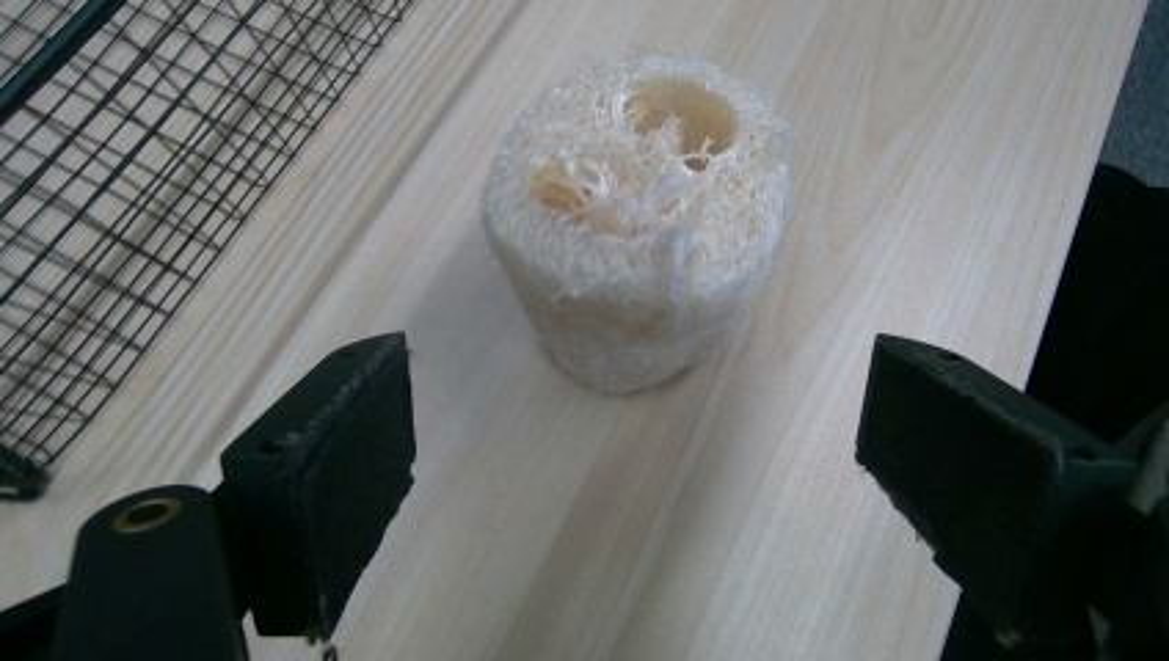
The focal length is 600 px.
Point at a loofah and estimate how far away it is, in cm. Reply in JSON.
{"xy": [635, 218], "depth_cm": 11.0}
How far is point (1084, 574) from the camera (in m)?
0.065
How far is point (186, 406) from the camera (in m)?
0.183
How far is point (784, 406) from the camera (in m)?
0.180
